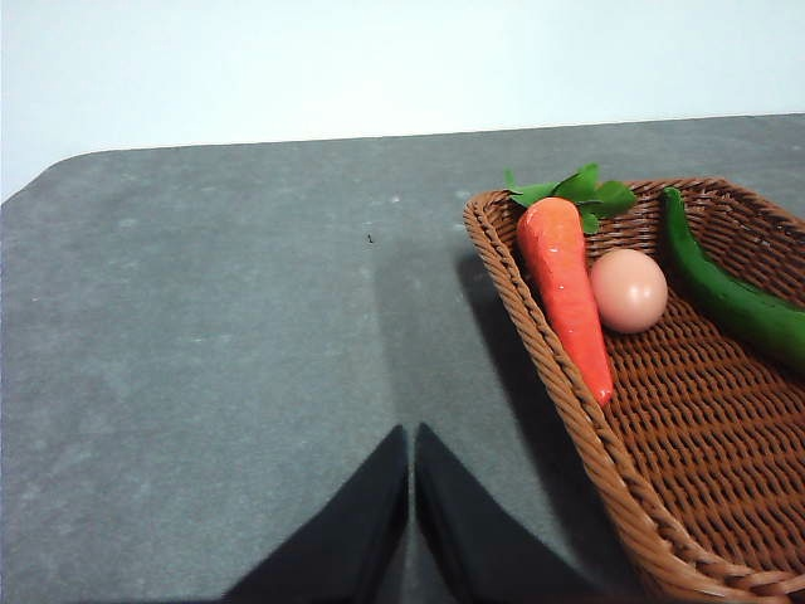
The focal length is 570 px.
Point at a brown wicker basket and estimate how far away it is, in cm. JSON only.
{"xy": [705, 429], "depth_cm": 27.3}
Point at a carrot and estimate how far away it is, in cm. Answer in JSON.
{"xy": [566, 283], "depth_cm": 31.8}
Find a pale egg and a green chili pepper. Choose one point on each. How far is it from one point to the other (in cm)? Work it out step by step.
Pale egg: pixel (628, 291), depth ≈ 31.7 cm
Green chili pepper: pixel (737, 302), depth ≈ 32.0 cm
Gap in the image plane ≈ 6.2 cm
Depth gap = 32.0 - 31.7 = 0.3 cm
Distance = √(gap in the image plane² + depth gap²) = √(6.2² + 0.3²) = 6.2 cm
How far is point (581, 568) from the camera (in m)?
0.228
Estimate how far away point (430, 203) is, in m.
0.543
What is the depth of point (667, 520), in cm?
17.1
